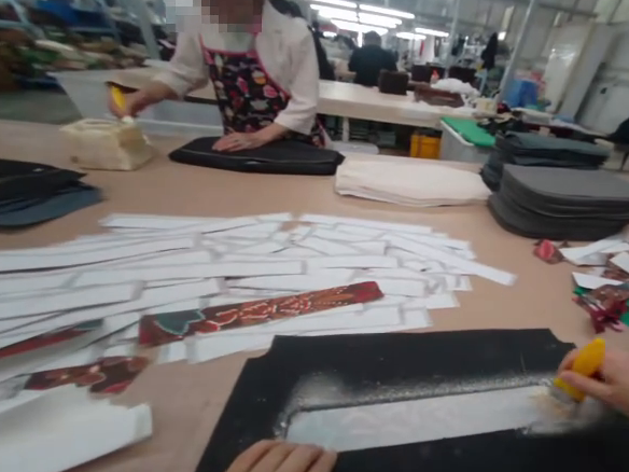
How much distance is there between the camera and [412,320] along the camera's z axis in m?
0.458

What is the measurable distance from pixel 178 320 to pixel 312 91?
0.954 meters

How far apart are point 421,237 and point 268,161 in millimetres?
542

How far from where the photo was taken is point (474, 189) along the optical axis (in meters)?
0.845

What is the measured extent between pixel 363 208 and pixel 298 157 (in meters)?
0.366

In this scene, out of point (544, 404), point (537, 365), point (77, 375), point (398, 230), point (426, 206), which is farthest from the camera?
point (426, 206)

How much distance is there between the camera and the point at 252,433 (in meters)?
0.346

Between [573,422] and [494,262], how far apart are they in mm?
348

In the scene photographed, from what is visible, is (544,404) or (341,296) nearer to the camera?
(544,404)

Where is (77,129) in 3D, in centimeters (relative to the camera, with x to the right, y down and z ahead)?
(-47.1, -30.1, 95.2)

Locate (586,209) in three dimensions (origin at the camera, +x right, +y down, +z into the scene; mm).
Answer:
(545, -78, 566)

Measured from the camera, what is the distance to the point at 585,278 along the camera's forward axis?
0.490 metres

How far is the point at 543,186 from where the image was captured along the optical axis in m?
0.609

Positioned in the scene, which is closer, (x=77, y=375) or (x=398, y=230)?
(x=77, y=375)

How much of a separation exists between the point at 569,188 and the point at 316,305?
0.596 metres

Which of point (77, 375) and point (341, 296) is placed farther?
point (341, 296)

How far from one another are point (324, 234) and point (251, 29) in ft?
2.492

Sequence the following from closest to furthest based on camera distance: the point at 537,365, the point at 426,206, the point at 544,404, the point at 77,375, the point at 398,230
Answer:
the point at 544,404 < the point at 537,365 < the point at 77,375 < the point at 398,230 < the point at 426,206

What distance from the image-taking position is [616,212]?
568 millimetres

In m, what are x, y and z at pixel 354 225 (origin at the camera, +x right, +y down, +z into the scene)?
(0.083, -0.029, 0.721)

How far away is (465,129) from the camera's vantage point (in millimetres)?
1870

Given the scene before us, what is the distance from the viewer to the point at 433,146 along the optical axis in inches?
96.76

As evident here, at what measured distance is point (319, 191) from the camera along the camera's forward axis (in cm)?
87.1
